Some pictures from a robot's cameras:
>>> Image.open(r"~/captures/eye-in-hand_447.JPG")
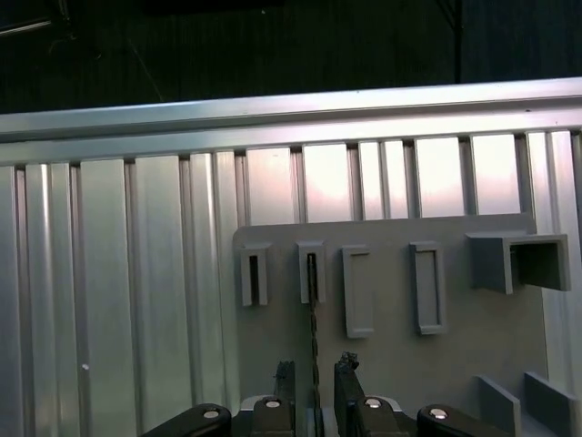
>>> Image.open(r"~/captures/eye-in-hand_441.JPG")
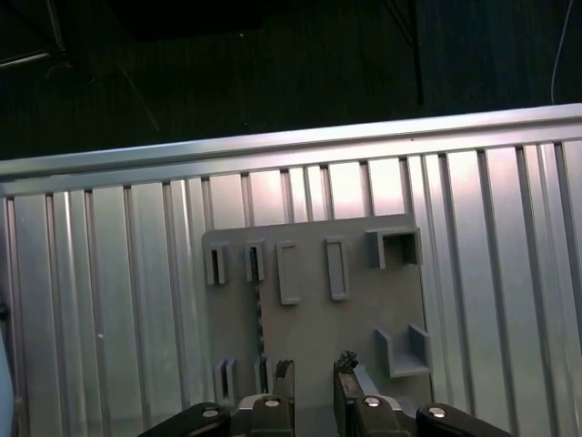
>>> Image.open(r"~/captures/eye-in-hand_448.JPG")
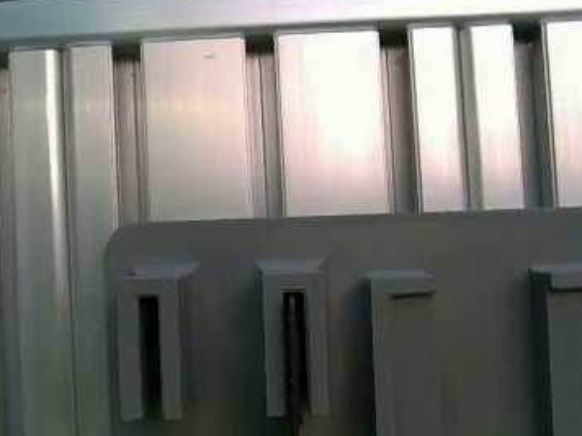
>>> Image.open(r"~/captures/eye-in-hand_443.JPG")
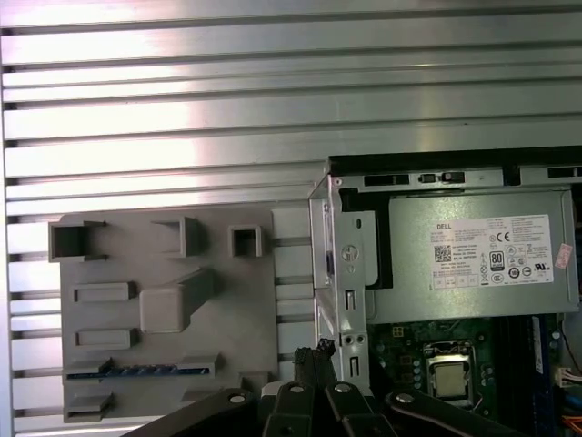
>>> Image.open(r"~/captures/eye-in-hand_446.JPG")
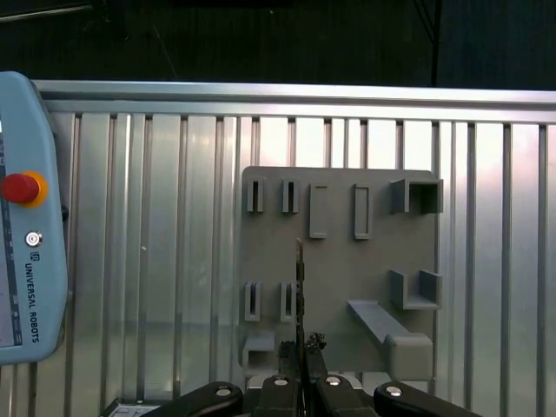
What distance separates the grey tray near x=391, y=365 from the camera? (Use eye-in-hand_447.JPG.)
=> approximately 242 mm
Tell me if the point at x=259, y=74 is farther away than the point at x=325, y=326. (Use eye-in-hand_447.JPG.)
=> yes
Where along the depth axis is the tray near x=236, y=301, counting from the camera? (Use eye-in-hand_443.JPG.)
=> approximately 369 mm
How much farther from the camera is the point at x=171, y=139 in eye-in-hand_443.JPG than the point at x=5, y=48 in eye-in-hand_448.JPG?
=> 192 mm
